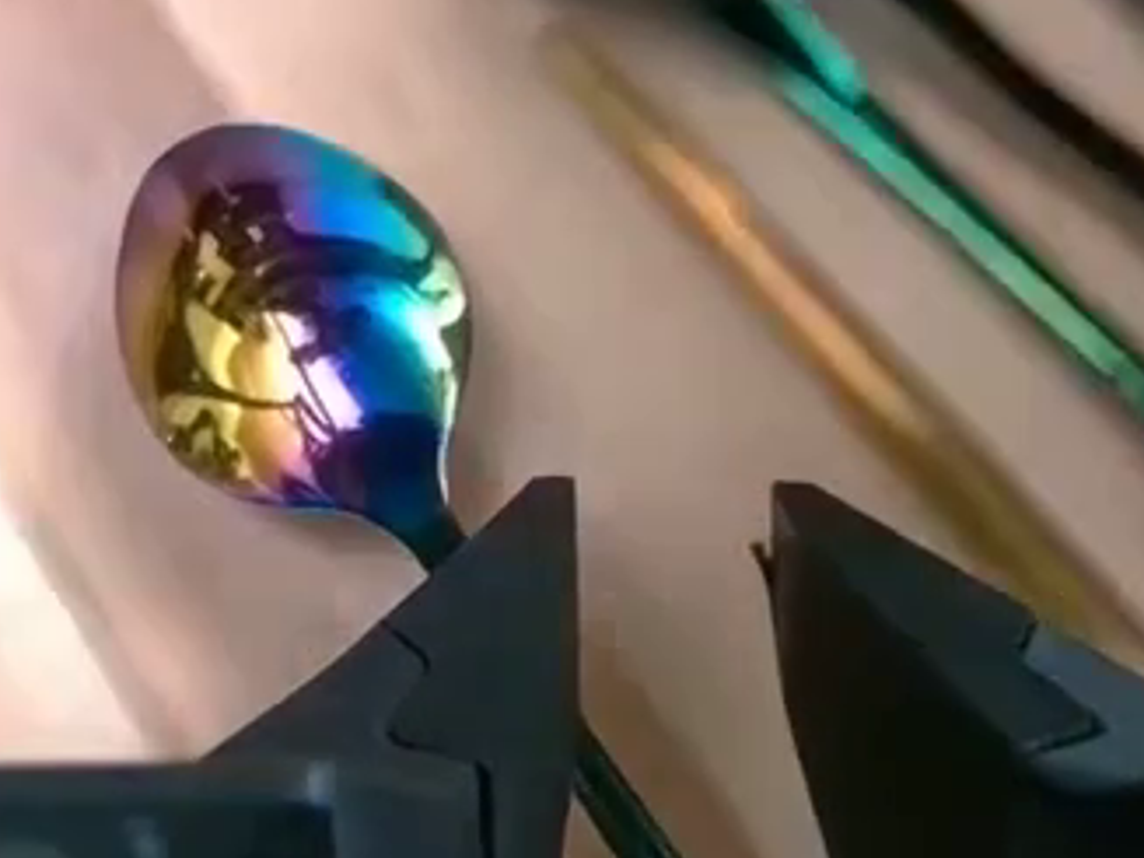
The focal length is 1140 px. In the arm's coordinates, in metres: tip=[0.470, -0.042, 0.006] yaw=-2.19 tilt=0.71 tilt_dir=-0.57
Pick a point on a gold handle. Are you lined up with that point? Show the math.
Gold handle: pixel (802, 327)
Spot straight below the gripper: (687, 536)
Gap right in the image ≈ 0.013 m
Gap up in the image ≈ 0.023 m
Image right, in the arm's axes = (cos(yaw), sin(yaw)) = (cos(-2.19), sin(-2.19)) = (-0.580, -0.814)
Image up, in the arm's axes = (-sin(yaw), cos(yaw)) = (0.814, -0.580)
Move = gap right × image right + gap up × image up = 0.013 × (-0.580, -0.814) + 0.023 × (0.814, -0.580) = (0.011, -0.024) m
Goal = tip + move = (0.470, -0.042) + (0.011, -0.024) = (0.481, -0.066) m
Distance to move = √(0.011² + (-0.024)²) = 0.026 m
Lined up (within 0.02 m)? 0.026 ≥ 0.02, so no
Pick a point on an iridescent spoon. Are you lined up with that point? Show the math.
Iridescent spoon: pixel (292, 362)
Spot straight below the gripper: (687, 536)
Gap right in the image ≈ -0.037 m
Gap up in the image ≈ 0.013 m
Image right, in the arm's axes = (cos(yaw), sin(yaw)) = (cos(-2.19), sin(-2.19)) = (-0.580, -0.814)
Image up, in the arm's axes = (-sin(yaw), cos(yaw)) = (0.814, -0.580)
Move = gap right × image right + gap up × image up = -0.037 × (-0.580, -0.814) + 0.013 × (0.814, -0.580) = (0.032, 0.023) m
Goal = tip + move = (0.470, -0.042) + (0.032, 0.023) = (0.502, -0.019) m
Distance to move = √(0.032² + 0.023²) = 0.039 m
Lined up (within 0.02 m)? 0.039 ≥ 0.02, so no
